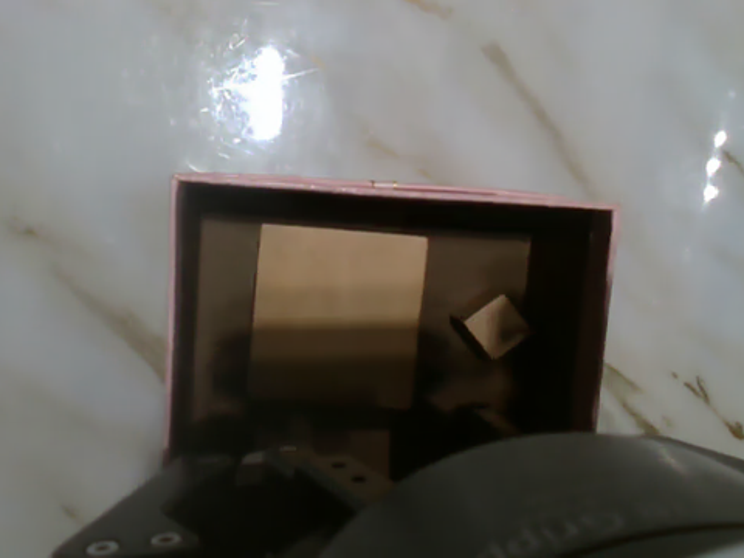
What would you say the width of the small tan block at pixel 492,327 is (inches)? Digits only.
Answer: 1.0
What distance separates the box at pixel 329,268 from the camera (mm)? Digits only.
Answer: 238
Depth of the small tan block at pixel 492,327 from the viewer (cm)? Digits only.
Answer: 29.9
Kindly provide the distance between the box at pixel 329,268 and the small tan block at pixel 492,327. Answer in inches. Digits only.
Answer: 3.9
